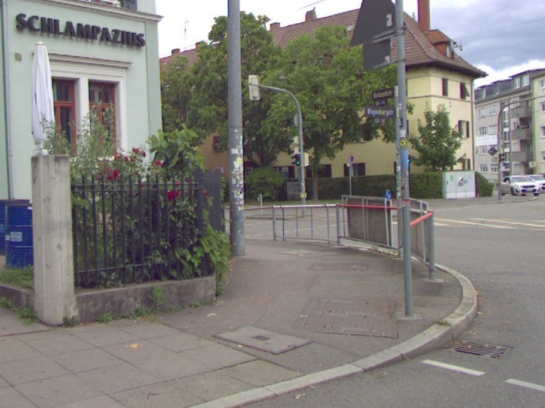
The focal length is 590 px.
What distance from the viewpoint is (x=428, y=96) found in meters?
44.7

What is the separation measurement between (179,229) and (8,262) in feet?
7.36

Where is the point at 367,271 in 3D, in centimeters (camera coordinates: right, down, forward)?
(141, 100, 979)

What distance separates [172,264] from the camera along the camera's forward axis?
695 centimetres

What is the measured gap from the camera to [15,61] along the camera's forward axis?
1124 cm

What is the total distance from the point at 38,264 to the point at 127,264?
1796mm

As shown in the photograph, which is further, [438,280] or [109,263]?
[438,280]

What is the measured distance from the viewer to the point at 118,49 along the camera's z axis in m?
13.4

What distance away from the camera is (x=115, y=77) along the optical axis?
43.9 ft

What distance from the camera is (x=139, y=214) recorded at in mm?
6812

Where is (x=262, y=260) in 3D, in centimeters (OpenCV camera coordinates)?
(-22, 101, 1125)

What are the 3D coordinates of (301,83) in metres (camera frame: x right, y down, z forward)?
(1.70, -7.32, 38.12)

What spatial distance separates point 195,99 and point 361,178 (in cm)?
1367

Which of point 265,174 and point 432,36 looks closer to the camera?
point 265,174

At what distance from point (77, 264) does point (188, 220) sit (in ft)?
4.62

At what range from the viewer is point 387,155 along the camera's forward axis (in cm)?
4670

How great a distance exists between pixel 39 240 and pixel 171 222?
1.76 m

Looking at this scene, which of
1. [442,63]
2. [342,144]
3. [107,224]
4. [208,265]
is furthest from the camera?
[442,63]

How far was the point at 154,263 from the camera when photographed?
266 inches

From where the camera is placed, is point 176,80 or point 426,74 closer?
point 426,74

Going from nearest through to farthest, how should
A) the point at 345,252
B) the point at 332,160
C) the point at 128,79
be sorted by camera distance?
the point at 345,252
the point at 128,79
the point at 332,160

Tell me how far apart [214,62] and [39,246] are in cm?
3827

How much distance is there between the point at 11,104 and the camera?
36.8 feet
